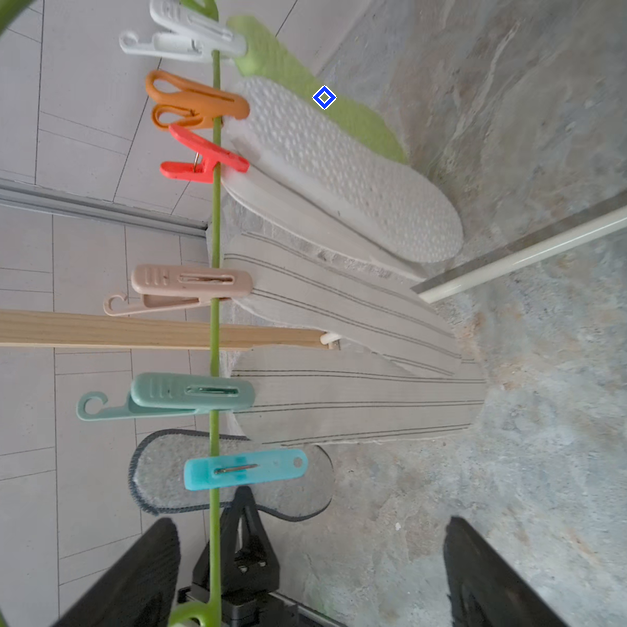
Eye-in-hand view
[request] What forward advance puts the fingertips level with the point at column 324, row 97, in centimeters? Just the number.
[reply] 23.1
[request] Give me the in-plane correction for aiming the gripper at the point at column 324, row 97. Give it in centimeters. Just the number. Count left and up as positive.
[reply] (-1.1, 11.6)
